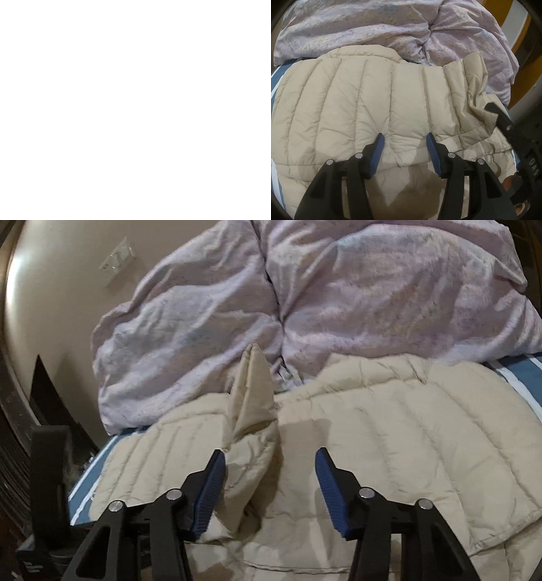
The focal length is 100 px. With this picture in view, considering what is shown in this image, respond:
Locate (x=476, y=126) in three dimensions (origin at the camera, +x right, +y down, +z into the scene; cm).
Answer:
(8.6, 2.0, 10.4)

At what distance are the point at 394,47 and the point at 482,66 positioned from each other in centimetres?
20.8

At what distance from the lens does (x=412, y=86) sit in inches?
5.58

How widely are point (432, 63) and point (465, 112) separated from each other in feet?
0.739

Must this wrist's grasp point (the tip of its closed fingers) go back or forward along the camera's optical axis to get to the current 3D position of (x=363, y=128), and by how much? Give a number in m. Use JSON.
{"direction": "back", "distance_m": 0.019}

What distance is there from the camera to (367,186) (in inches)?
2.98

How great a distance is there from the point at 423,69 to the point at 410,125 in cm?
9.7

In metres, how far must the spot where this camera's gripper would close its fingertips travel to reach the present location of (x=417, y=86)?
0.071

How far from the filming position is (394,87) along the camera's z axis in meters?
0.140

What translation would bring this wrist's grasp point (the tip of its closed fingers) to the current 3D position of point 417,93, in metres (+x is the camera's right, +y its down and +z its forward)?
(0.016, -0.058, 0.007)

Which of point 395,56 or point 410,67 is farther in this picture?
point 395,56

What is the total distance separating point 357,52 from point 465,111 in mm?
213

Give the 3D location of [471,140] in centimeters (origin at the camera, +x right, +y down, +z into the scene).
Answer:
(8.4, 3.8, 10.9)

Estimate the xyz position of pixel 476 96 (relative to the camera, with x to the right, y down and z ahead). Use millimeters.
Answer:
(92, -19, 112)

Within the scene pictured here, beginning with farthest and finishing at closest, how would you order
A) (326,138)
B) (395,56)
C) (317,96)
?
(395,56) → (317,96) → (326,138)

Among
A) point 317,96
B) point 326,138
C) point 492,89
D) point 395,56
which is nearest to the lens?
point 326,138

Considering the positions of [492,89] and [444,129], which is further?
[492,89]

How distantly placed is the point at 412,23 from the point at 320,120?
0.980 ft

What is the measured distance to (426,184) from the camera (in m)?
0.090

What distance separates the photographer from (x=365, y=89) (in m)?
0.136

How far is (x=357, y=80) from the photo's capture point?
0.143m

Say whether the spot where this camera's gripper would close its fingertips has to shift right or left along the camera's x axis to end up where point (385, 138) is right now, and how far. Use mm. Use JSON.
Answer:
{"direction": "left", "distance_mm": 22}

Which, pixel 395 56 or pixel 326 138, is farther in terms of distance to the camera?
pixel 395 56

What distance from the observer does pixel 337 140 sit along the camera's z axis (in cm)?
9.5

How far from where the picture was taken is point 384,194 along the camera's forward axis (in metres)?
0.075

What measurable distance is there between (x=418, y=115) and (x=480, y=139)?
0.086 metres

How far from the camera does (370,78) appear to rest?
5.69 inches
